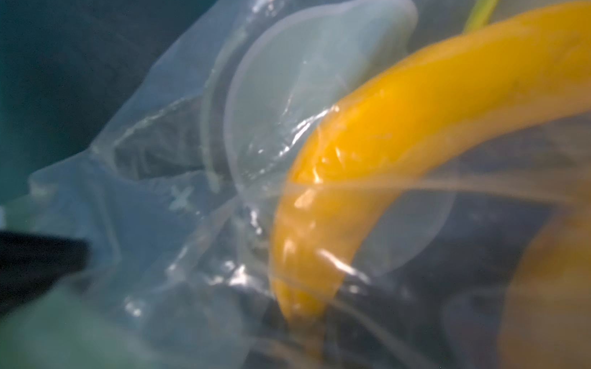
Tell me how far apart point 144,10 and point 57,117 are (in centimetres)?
7.5

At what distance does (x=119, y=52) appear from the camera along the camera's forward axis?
5.16 inches

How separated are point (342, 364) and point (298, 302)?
39mm

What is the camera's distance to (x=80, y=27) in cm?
13.8

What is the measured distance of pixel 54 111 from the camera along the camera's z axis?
0.137 meters

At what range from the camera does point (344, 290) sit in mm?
107

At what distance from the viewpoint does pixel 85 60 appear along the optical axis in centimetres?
13.6

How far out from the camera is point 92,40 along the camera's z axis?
0.136 m

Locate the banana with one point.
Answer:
(366, 140)

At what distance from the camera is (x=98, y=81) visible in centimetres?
13.3

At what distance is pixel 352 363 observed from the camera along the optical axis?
0.208 feet

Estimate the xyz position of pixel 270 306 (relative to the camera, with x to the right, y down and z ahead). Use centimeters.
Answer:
(-1.1, 4.9, 10.8)

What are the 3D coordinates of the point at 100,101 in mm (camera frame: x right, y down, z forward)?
(-107, -43, 132)

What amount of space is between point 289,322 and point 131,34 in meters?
0.159
